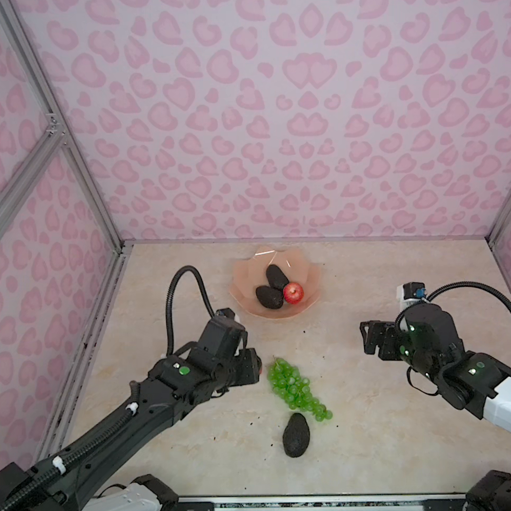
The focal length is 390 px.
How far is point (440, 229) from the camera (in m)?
1.244
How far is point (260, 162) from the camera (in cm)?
106.6
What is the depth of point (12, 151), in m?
0.816
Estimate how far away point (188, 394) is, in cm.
55.5
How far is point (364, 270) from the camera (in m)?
1.162
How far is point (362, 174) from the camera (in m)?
1.098
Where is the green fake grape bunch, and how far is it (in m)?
(283, 377), 0.907 m
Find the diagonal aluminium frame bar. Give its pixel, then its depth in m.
(51, 137), 0.908 m
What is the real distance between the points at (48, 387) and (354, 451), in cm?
72.5
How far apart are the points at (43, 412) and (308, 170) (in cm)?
89.5
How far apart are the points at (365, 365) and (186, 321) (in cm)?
47.9
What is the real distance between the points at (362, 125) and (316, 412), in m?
0.700
